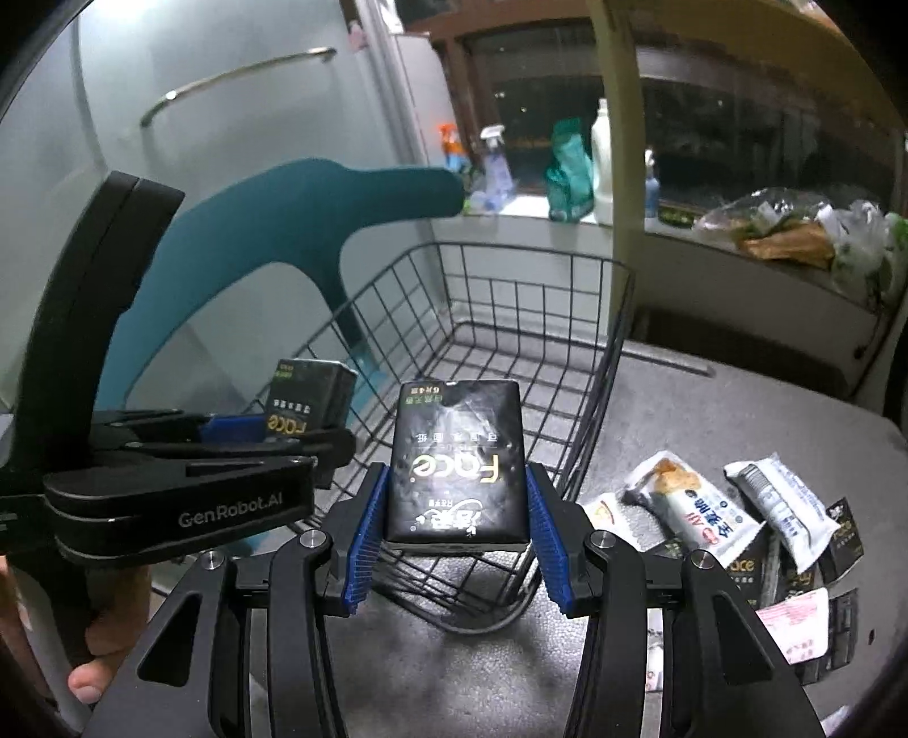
<question>Which of the white cracker packet at (704, 516) or the black pack at (458, 475) would come nearer the other if slid leftward in the camera's view?</question>
<answer>The white cracker packet.</answer>
<question>Suppose a robot must pull the white cracker packet at (704, 516), not push it, so it ends up further off-centre in the image. Which side of the white cracker packet at (704, 516) should the gripper hold, right or left?</question>
<answer>Right.</answer>
